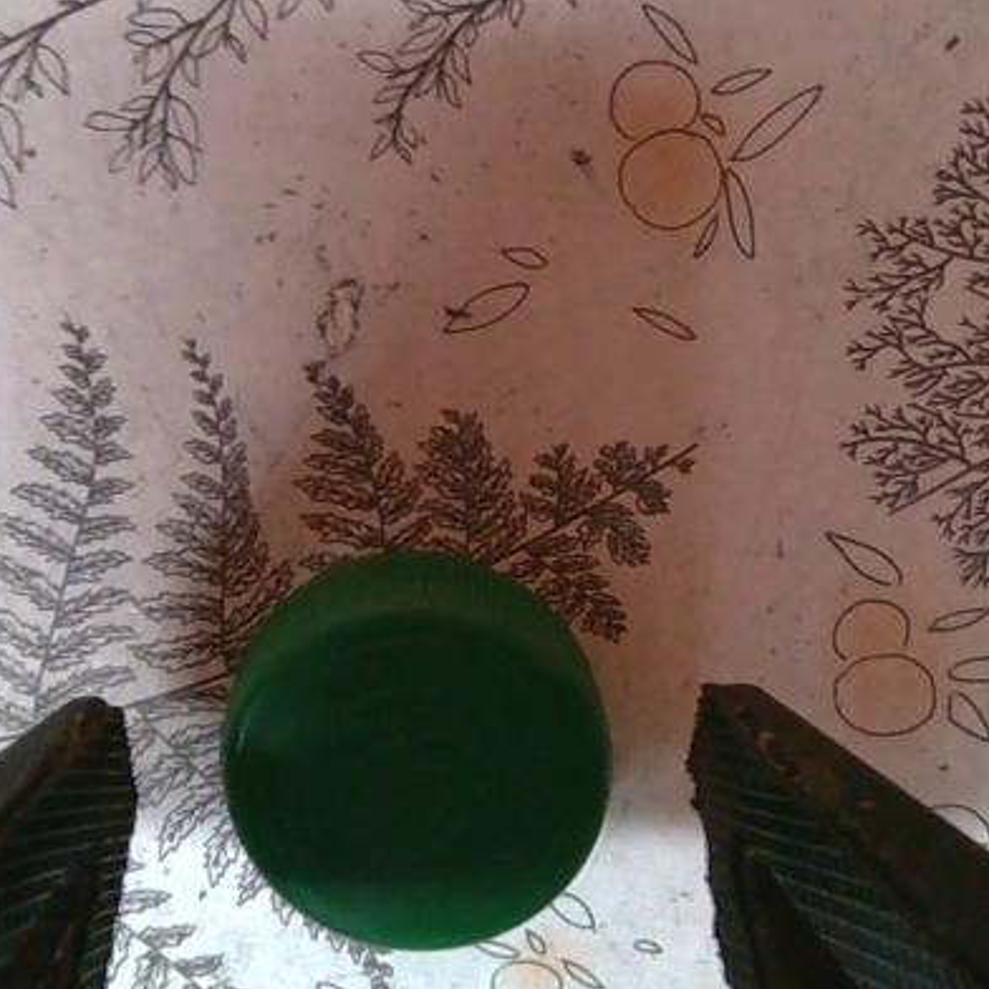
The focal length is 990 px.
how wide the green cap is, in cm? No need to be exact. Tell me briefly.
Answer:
For the green cap, the width is 4cm.
